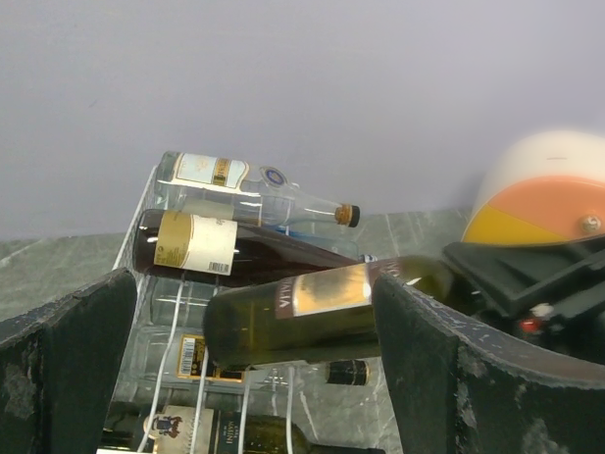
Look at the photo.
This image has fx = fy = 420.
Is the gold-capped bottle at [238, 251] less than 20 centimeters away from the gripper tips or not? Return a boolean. False
